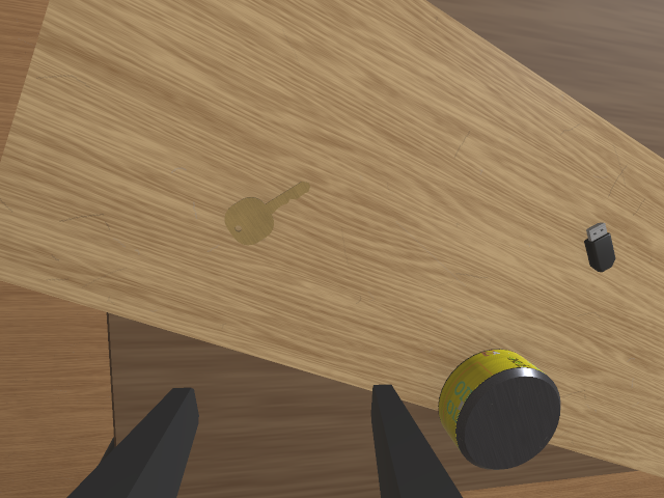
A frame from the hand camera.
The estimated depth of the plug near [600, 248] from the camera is 0.267 m.
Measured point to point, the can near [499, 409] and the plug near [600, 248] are 0.142 m apart.
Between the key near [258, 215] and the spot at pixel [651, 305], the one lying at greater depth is the spot at pixel [651, 305].
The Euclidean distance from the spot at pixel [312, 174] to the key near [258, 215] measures 0.042 m.
